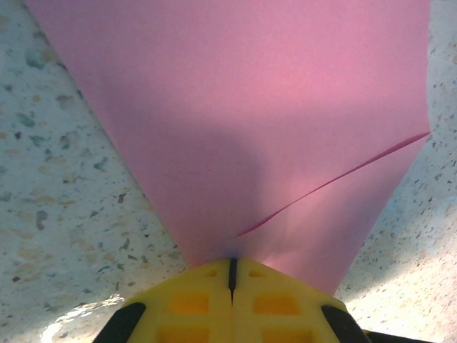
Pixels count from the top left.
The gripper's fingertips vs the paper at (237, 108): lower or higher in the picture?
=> lower
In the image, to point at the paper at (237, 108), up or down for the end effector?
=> up
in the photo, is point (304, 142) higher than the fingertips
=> yes
